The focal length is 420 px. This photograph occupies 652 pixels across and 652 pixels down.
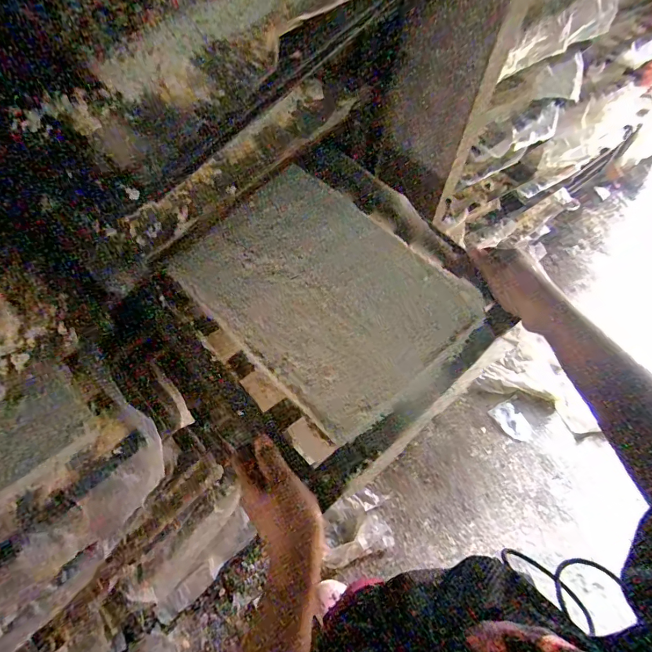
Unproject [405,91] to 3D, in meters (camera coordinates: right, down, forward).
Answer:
(0.101, -0.300, 0.535)

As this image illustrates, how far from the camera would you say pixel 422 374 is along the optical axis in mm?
431

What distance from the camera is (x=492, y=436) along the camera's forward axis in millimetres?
1520

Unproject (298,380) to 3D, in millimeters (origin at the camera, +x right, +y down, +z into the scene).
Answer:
(-28, 56, 427)

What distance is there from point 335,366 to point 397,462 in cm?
112.7

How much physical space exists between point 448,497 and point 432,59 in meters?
1.295

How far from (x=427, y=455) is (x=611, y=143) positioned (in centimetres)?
120.0

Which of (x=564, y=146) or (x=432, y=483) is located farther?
(x=432, y=483)

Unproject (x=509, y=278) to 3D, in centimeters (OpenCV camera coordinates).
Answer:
(20.6, -5.3, 46.9)

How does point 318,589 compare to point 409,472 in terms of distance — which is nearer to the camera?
point 318,589

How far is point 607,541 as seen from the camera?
1.331 m

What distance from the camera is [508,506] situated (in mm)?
1390

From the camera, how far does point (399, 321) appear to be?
1.442 feet

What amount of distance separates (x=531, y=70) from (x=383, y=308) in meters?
0.567

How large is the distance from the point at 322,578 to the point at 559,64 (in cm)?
137.0

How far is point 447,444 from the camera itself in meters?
1.491

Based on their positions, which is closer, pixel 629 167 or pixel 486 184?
pixel 486 184

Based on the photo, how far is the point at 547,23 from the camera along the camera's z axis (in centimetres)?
58.7

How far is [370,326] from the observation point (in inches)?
17.25

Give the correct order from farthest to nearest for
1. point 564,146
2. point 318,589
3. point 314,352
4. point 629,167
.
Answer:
point 629,167, point 318,589, point 564,146, point 314,352

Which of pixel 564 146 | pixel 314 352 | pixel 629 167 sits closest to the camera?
pixel 314 352

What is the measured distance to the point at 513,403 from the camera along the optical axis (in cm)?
157.0

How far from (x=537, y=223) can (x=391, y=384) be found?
1.251m
